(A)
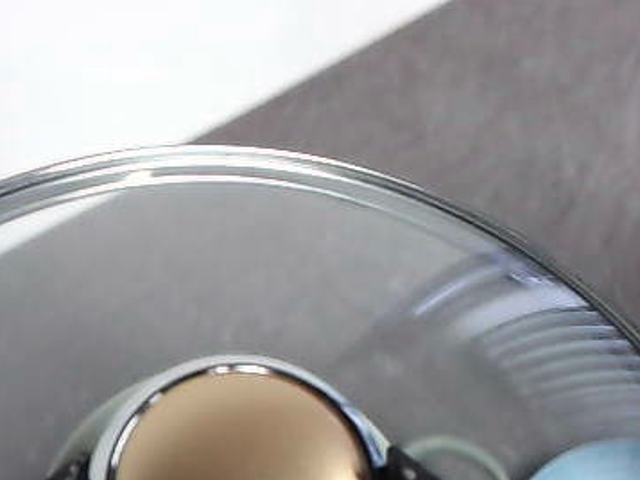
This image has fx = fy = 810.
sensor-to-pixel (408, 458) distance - 0.124 m
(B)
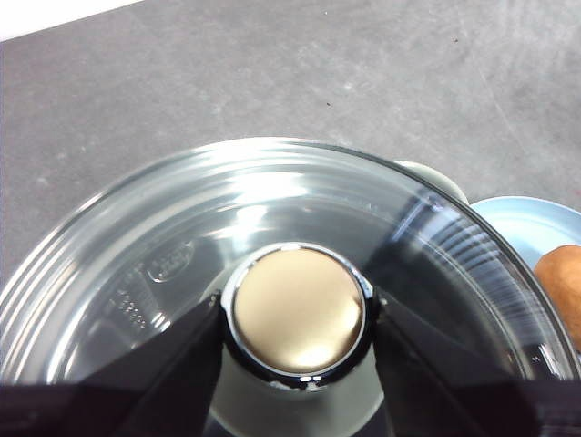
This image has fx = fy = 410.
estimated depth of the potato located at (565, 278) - 0.309 m
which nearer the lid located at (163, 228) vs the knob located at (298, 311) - The knob
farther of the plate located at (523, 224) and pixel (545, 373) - The plate located at (523, 224)
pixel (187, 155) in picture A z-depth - 0.197 m
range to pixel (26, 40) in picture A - 0.673 m
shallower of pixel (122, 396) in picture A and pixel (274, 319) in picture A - Pixel (122, 396) in picture A
